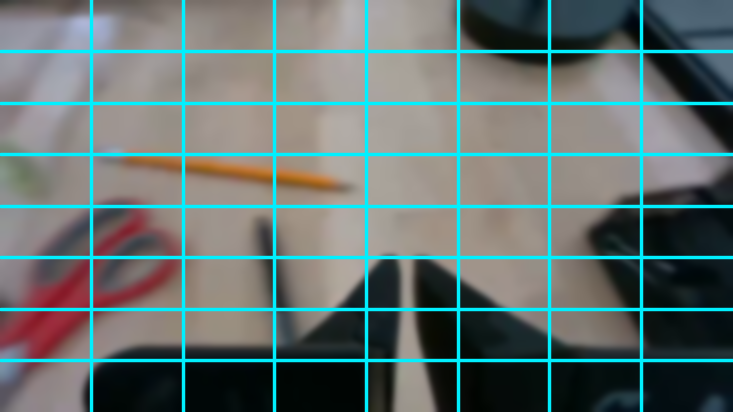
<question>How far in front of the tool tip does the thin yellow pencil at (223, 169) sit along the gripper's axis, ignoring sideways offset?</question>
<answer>approximately 15.4 centimeters</answer>
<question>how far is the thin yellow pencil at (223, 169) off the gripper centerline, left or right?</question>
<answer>11.1 centimeters left</answer>
